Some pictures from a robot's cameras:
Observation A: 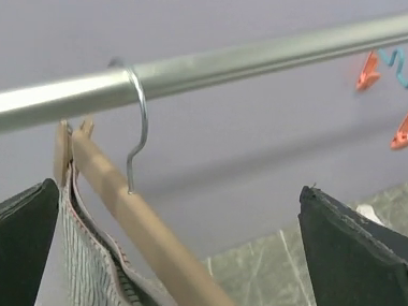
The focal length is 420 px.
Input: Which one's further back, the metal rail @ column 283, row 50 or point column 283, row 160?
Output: point column 283, row 160
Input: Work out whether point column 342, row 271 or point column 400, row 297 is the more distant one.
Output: point column 342, row 271
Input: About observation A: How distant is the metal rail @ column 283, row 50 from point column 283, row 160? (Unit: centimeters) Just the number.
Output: 45.4
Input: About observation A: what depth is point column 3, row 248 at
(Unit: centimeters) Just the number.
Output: 10.8
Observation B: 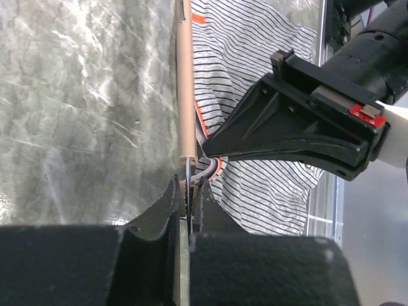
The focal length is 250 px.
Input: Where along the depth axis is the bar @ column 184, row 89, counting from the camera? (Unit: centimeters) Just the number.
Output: 15.4
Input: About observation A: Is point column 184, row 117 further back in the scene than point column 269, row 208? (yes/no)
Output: no
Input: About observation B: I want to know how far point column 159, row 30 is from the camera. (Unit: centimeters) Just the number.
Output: 24.7
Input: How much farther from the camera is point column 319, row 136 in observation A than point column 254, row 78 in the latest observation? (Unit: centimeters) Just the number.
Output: 34.9
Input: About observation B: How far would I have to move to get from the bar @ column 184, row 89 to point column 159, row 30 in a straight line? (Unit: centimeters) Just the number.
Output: 12.9
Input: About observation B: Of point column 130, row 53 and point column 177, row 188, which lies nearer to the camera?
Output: point column 177, row 188
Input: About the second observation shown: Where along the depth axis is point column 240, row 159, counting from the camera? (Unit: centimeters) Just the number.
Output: 21.6
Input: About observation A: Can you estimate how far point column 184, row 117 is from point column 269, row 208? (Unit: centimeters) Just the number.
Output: 29.3
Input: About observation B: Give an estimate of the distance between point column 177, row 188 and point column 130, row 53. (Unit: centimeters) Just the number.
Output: 16.0
